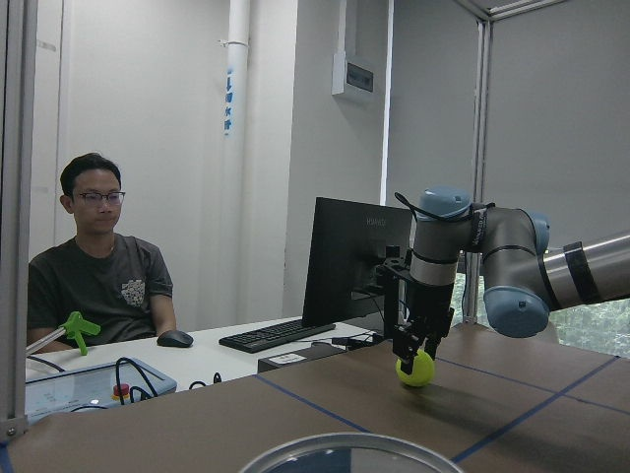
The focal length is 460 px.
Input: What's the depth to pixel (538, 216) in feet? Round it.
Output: 2 feet
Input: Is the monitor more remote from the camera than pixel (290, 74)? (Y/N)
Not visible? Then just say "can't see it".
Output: N
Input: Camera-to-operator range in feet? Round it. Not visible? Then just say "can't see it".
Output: 5 feet
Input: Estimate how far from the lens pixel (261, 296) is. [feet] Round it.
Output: 9 feet
